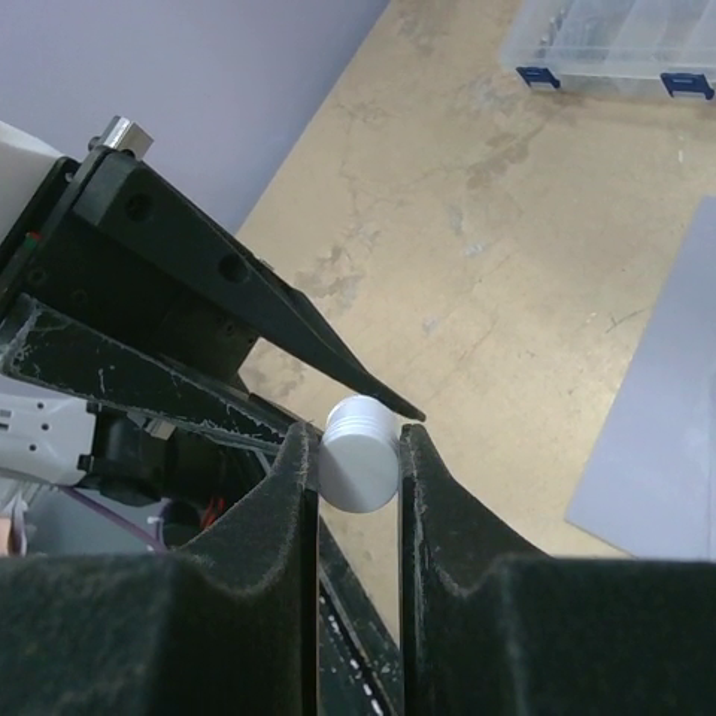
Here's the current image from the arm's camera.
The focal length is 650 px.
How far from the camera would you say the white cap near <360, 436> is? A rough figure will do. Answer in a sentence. The distance from the camera to the white cap near <360, 436> is 5 inches.
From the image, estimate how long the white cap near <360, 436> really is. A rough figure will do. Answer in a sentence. Judging from the image, the white cap near <360, 436> is about 1 inch long.
